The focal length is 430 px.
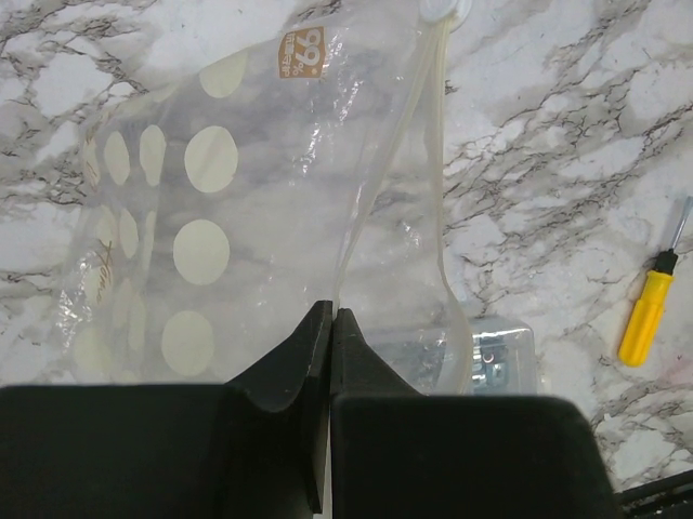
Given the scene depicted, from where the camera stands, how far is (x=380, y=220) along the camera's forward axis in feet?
1.12

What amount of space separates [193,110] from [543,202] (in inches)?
11.57

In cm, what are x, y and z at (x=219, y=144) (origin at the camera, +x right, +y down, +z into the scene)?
(-10.4, -9.7, 33.9)

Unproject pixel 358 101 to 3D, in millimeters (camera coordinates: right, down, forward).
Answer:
(8, -130, 335)

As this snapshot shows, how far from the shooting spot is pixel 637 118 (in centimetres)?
34.4

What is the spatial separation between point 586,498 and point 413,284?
1.065 feet

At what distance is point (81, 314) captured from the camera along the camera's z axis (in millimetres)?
331

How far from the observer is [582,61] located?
0.34 m

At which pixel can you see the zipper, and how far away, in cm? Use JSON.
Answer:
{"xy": [433, 162], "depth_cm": 33.8}

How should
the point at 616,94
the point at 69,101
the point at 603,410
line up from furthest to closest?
1. the point at 603,410
2. the point at 616,94
3. the point at 69,101

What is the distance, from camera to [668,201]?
35.2cm

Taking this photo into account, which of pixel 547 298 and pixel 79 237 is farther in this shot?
pixel 547 298

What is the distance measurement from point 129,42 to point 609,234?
40.8 centimetres

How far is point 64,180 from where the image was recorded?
12.54 inches

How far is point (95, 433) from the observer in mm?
32

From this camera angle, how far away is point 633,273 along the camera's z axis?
1.169 feet

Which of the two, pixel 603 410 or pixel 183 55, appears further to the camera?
pixel 603 410

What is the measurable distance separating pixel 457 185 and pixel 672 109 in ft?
0.63
